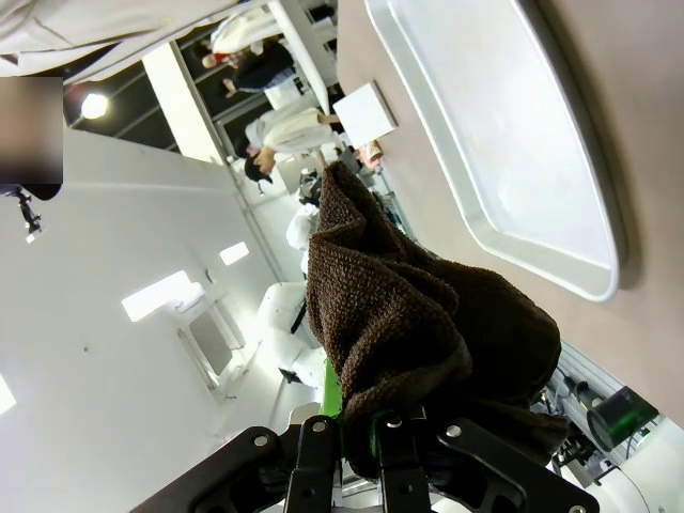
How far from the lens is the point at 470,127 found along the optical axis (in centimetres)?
40.2

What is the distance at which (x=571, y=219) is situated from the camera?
0.283 metres

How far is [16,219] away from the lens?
1.687m

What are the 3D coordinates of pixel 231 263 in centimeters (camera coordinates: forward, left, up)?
(466.0, 135.9, 0.0)

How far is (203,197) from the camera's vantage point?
4.776 meters

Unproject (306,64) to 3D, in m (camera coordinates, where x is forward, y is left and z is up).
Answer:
(1.937, 0.197, 1.086)

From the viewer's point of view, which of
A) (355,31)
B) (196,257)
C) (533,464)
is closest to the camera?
(533,464)

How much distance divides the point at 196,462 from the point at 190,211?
282.0 centimetres

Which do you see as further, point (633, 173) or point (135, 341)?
point (135, 341)

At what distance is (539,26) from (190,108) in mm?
6354

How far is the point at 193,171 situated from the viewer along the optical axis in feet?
15.914

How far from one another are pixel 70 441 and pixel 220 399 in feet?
5.348

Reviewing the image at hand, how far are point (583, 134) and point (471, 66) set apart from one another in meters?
0.169

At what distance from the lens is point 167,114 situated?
216.49 inches

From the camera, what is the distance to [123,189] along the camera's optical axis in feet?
9.901

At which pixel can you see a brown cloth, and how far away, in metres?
(418, 310), 0.108 metres

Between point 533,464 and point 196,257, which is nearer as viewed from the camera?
point 533,464

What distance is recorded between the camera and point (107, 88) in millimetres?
5299
